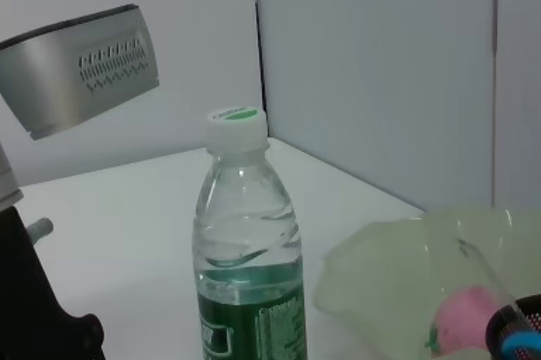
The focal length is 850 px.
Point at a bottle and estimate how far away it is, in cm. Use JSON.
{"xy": [248, 256], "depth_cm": 44.1}
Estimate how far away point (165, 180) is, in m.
0.884
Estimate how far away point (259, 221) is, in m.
0.441
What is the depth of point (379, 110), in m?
0.791
